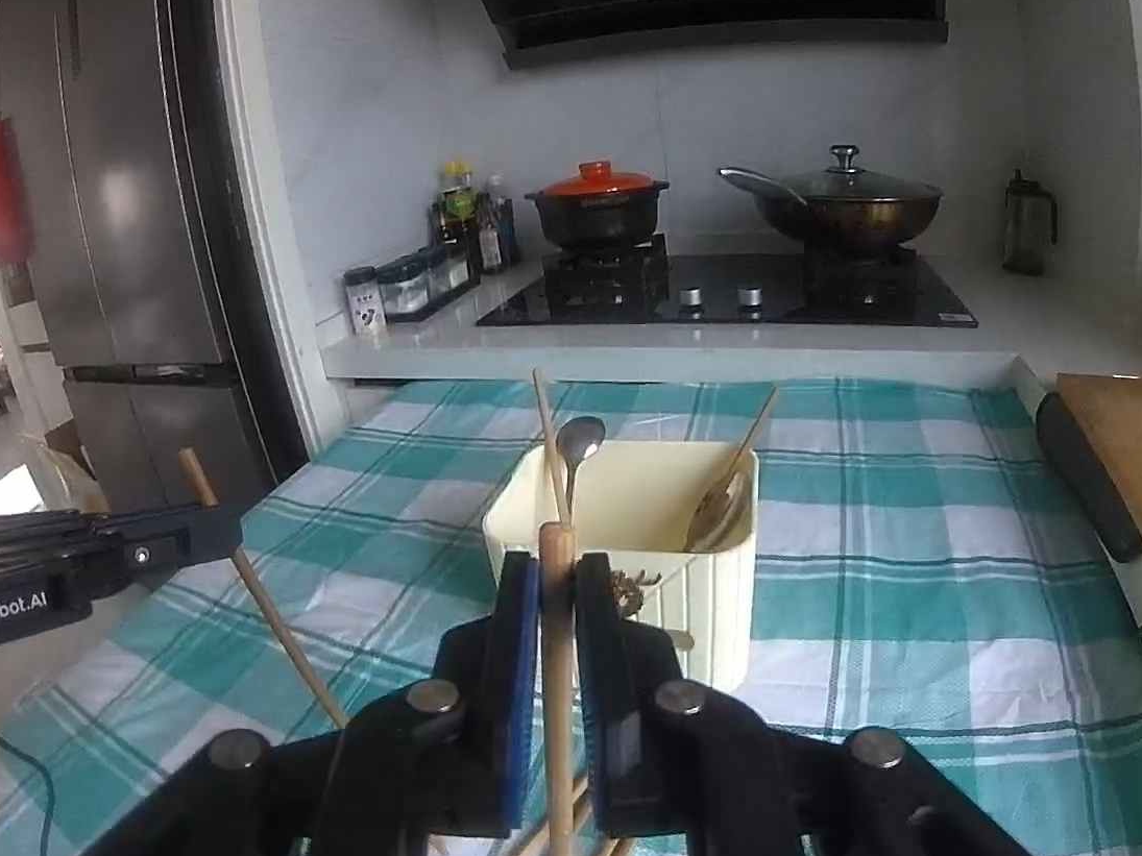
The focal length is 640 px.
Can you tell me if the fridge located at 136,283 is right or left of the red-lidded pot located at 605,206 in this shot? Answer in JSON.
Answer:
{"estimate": "left"}
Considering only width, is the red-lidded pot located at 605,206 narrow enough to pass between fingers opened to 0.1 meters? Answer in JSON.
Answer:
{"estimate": false}
